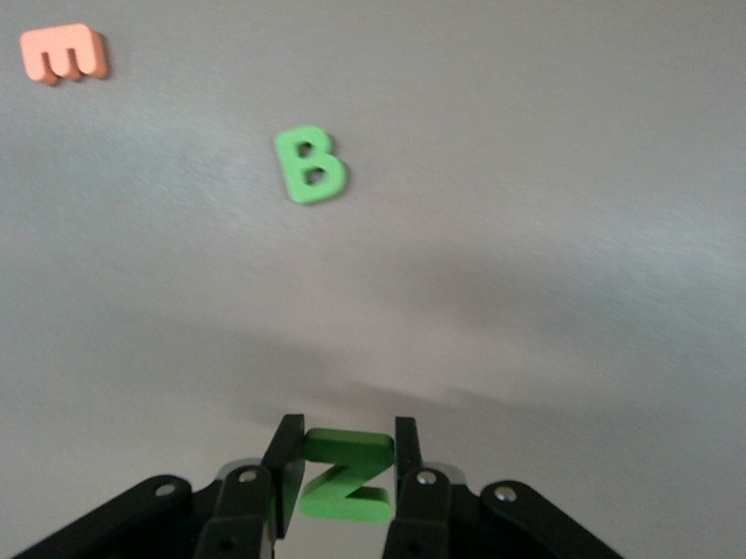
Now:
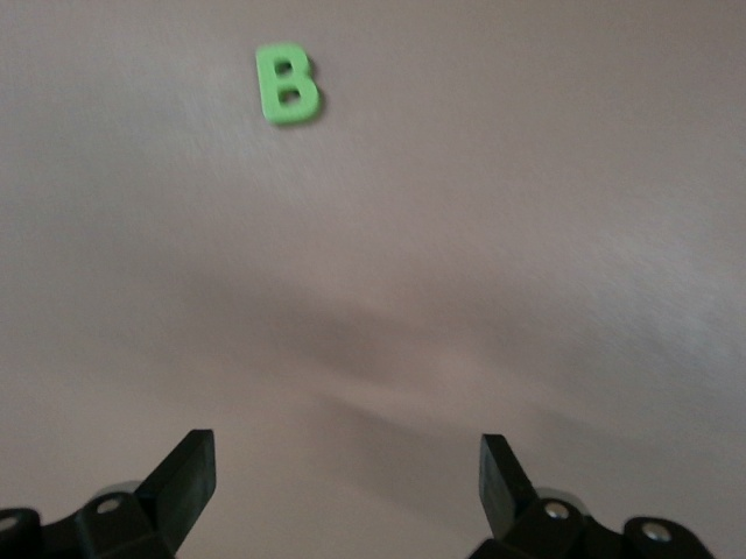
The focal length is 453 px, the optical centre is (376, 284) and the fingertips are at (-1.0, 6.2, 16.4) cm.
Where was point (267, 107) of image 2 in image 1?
[294, 189]
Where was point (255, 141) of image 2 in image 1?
[285, 222]
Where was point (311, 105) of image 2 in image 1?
[338, 181]
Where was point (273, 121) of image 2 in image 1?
[301, 202]
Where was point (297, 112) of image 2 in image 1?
[325, 190]
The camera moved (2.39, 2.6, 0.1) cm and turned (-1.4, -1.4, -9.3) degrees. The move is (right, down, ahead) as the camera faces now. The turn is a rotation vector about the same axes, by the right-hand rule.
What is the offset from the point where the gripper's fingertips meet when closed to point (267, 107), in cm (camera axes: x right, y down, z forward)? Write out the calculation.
In image 1: (294, 189)
Lens distortion: small
Corrected for the turn = (294, 189) rotated by (1.4, 1.4, 9.3) degrees = (322, 167)
Disparity in y = 167 - 107 = 60 px
Pixels from centre = 167 - 284 = -117 px
Depth = (focal length × move down - pixels from centre × move ahead) / disparity = (453 × 2.6 - (-117) × 0.1) / 60 = (1177.8 - (-11.7)) / 60 = 1189.5 / 60 = 19.8 cm
Right of the camera = (x - centre x) × depth / focal length = (267 - 376) × 19.8 / 453 = -4.8 cm
Down from the camera = (y - centre y) × depth / focal length = (107 - 284) × 19.8 / 453 = -7.7 cm
From the fingertips = (right, down, depth) - fingertips = (-4.8, -7.7, 19.8) - (-1.0, 6.2, 16.4) = (-3.8, -13.9, 3.4) cm
Would the fingertips close on that exact spot? no
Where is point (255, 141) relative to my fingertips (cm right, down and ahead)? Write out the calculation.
In image 1: (285, 222)
Lens distortion: small
Corrected for the turn = (285, 222) rotated by (1.4, 1.4, 9.3) degrees = (308, 198)
Disparity in y = 198 - 141 = 57 px
Pixels from centre = 198 - 284 = -86 px
Depth = (focal length × move down - pixels from centre × move ahead) / disparity = (453 × 2.6 - (-86) × 0.1) / 57 = (1177.8 - (-8.6)) / 57 = 1186.4 / 57 = 20.8 cm
Right of the camera = (x - centre x) × depth / focal length = (255 - 376) × 20.8 / 453 = -5.6 cm
Down from the camera = (y - centre y) × depth / focal length = (141 - 284) × 20.8 / 453 = -6.6 cm
From the fingertips = (right, down, depth) - fingertips = (-5.6, -6.6, 20.8) - (-1.0, 6.2, 16.4) = (-4.6, -12.8, 4.4) cm
Would the fingertips close on that exact spot? no
